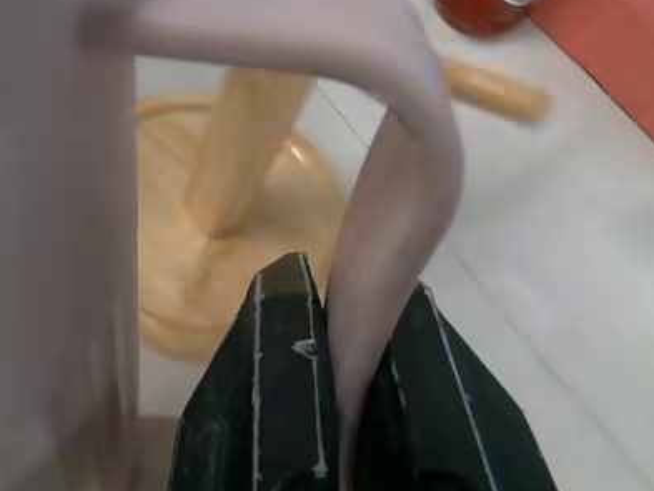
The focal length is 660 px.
I'd like to know which is nearer the camera: the spot at pixel <586, 115> or the spot at pixel <445, 198>.
spot at pixel <445, 198>

Find the distance between the spot at pixel <445, 198> and the spot at pixel <586, 115>. Measure in m.
0.377

please estimate depth for the spot at pixel <263, 110>
Measure in m.
0.204

Find the depth of the spot at pixel <175, 140>. Measure in m.
0.282

The spot at pixel <428, 195> vs the spot at pixel <603, 468>: is the first one farther from the camera? Yes or no?
no

depth of the spot at pixel <646, 308>
Measure in m.
0.356

How distant is the spot at pixel <603, 468> from the spot at pixel <175, 140>? Measure in m.
0.236

